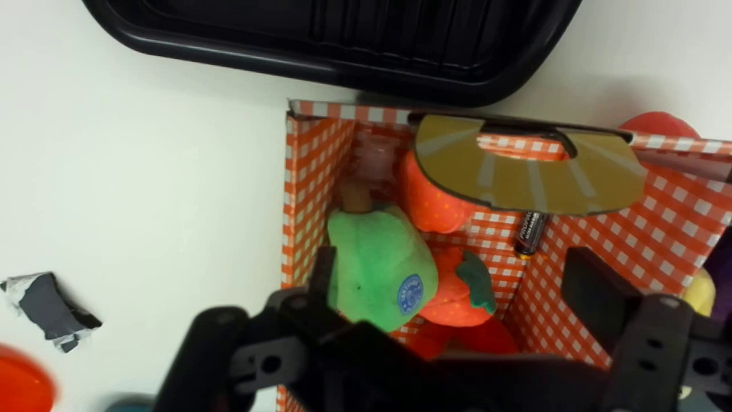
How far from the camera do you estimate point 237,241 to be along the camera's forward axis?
12.29 inches

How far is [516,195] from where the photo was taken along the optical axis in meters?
0.134

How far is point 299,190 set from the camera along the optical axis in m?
0.179

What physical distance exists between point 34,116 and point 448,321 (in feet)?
0.986

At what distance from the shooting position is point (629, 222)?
206 mm

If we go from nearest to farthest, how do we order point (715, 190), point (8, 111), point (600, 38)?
point (715, 190)
point (600, 38)
point (8, 111)

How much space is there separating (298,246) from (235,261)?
14.6cm

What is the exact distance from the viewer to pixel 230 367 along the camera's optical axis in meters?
0.092

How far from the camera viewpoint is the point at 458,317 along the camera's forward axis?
257 mm

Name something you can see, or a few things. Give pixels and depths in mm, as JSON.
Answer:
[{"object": "battery", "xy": [531, 232], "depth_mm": 269}, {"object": "green pear plush", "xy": [381, 260], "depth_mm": 211}]

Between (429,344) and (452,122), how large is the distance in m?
0.174

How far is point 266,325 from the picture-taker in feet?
0.374

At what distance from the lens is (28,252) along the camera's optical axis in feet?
1.090

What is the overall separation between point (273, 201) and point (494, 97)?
6.35 inches

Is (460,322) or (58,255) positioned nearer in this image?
(460,322)

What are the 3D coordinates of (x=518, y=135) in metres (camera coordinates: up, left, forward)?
(0.027, -0.056, 0.157)

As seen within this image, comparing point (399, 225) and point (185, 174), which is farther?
point (185, 174)

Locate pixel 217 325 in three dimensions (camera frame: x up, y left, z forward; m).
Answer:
(-0.029, 0.037, 0.104)
